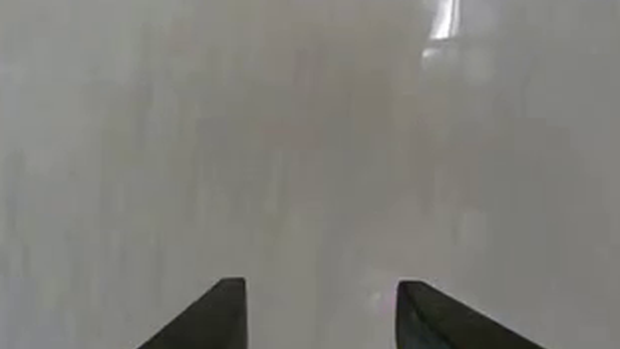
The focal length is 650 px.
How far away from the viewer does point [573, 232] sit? approx. 20.4 cm
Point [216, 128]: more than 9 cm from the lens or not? yep
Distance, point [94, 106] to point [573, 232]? approx. 15.5 cm
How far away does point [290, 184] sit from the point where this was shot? approx. 20.5 cm
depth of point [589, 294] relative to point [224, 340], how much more approx. 12.8 cm
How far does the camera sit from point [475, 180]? approx. 20.2 cm
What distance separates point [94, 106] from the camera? approx. 20.3 cm
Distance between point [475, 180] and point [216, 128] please approx. 8.2 cm
